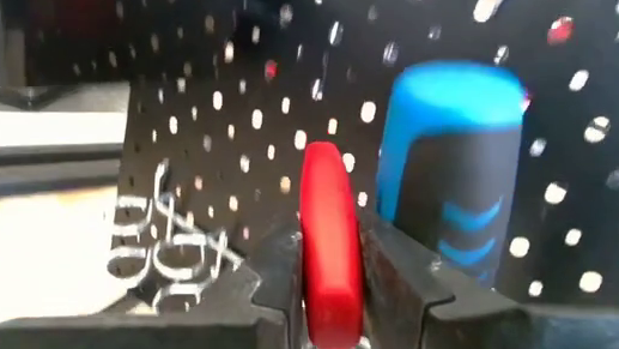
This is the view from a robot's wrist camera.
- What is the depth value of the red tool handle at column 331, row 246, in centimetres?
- I'd estimate 8.9 centimetres.
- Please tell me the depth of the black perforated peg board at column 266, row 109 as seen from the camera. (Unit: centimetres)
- 19.0 centimetres.
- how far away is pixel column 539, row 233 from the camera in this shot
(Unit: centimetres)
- It's about 15.2 centimetres away.
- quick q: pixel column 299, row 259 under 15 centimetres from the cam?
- Yes.
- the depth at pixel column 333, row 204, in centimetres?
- Around 9.8 centimetres.
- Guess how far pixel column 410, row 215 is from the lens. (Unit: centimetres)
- Approximately 9.2 centimetres.
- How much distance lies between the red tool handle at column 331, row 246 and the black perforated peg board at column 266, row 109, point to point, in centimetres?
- It's about 11.5 centimetres.
